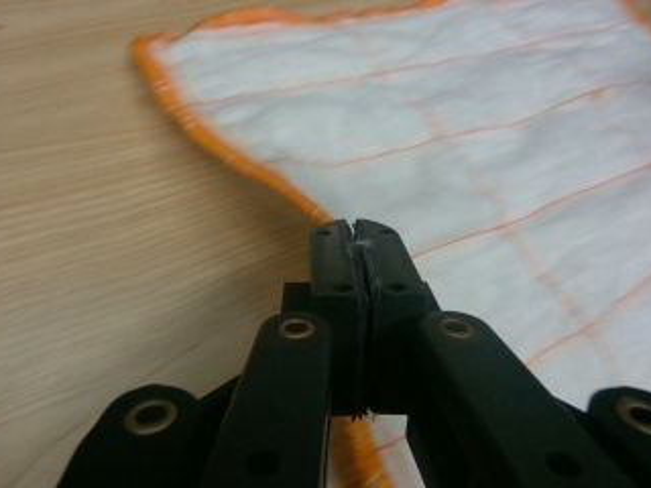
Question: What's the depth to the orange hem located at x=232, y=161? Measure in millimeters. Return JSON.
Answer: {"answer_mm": 154}

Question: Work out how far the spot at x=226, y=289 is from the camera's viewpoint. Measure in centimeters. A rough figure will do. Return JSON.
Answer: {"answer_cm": 13}

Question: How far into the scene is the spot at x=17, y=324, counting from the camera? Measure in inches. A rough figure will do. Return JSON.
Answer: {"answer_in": 4}

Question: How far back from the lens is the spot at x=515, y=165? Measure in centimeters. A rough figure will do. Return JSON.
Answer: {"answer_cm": 18}

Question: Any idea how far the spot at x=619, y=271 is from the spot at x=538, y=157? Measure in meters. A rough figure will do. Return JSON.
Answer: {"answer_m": 0.06}

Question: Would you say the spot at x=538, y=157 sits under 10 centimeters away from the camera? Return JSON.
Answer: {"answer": false}

